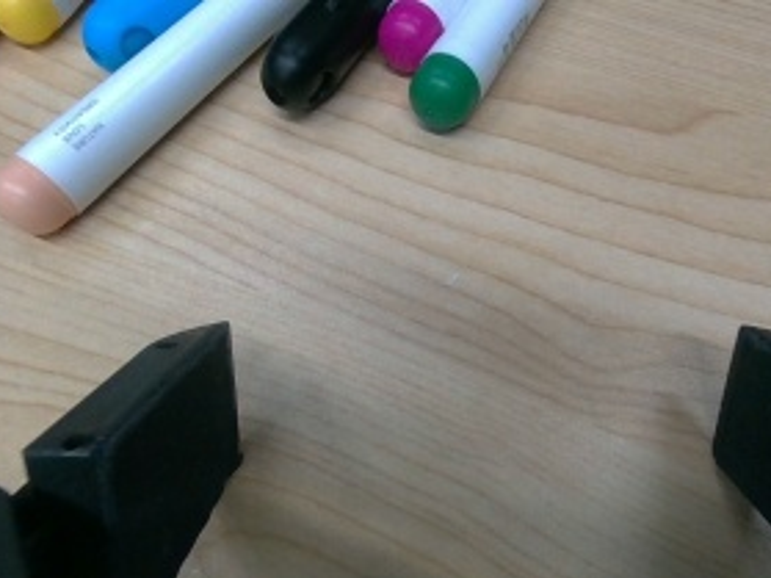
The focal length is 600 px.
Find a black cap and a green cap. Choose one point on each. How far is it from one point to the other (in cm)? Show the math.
Black cap: pixel (313, 53), depth ≈ 12.8 cm
Green cap: pixel (446, 89), depth ≈ 12.6 cm
Gap across the image ≈ 3.0 cm
Depth gap = 12.8 − 12.6 = 0.2 cm
Straight-line distance = √(gap across the image² + depth gap²) = √(3.0² + 0.2²) = 3.0 cm
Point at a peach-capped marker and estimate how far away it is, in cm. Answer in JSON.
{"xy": [128, 117], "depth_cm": 12.3}
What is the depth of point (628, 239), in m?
0.122
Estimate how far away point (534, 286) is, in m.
0.117
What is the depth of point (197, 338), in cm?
8.1
